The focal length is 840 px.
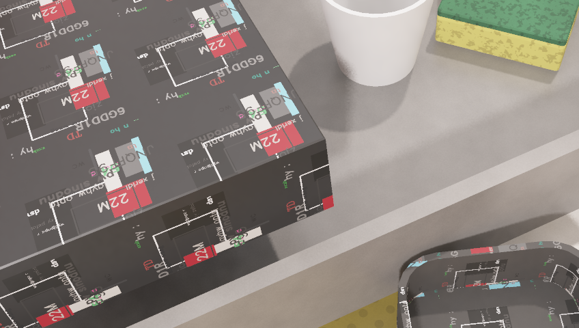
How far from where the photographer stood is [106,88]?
441 mm

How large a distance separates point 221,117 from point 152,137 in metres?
0.035

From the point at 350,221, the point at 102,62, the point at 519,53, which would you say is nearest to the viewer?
the point at 102,62

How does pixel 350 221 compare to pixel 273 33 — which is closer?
pixel 350 221

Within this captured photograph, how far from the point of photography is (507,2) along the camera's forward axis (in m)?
0.573

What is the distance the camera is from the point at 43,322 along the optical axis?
1.362 ft

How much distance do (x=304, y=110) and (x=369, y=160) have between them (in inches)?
5.54

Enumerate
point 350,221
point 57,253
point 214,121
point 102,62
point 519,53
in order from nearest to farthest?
1. point 57,253
2. point 214,121
3. point 102,62
4. point 350,221
5. point 519,53

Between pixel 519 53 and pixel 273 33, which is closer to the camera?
pixel 519 53

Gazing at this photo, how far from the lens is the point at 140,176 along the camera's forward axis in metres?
0.400

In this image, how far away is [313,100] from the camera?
57.8 centimetres

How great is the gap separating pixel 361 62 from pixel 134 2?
15.8 cm

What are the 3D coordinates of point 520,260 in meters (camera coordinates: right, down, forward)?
(0.129, 0.053, 0.467)

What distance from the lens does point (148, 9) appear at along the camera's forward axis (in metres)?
0.478

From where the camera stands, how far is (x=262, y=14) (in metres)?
0.630

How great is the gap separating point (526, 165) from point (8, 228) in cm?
26.5

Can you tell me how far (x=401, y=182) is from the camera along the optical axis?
0.534 meters

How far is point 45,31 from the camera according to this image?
1.564ft

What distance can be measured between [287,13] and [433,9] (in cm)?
10.8

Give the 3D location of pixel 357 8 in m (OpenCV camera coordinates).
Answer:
(0.048, -0.110, 0.593)

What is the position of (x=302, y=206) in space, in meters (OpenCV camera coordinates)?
(0.007, 0.022, 0.433)

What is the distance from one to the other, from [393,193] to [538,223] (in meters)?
0.089
